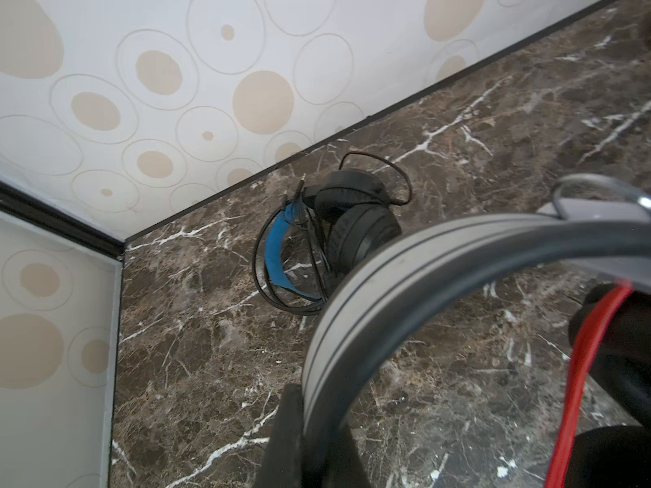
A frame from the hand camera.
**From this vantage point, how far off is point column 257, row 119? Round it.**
0.48 meters

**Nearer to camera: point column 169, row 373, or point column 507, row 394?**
Point column 507, row 394

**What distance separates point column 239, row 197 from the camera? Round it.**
0.52 meters

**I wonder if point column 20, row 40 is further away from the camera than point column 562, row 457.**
Yes

